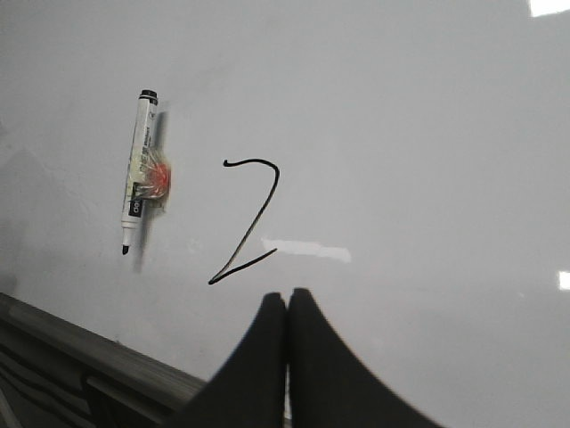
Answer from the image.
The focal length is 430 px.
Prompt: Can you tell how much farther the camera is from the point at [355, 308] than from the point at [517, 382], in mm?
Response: by 50 millimeters

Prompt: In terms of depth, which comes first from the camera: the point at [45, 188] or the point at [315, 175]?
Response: It's the point at [315, 175].

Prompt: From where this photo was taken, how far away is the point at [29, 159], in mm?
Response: Looks like 540 millimeters.

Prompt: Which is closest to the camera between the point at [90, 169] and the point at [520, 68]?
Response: The point at [520, 68], I think.

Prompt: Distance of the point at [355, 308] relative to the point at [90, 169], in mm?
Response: Around 329 millimeters, point to point.

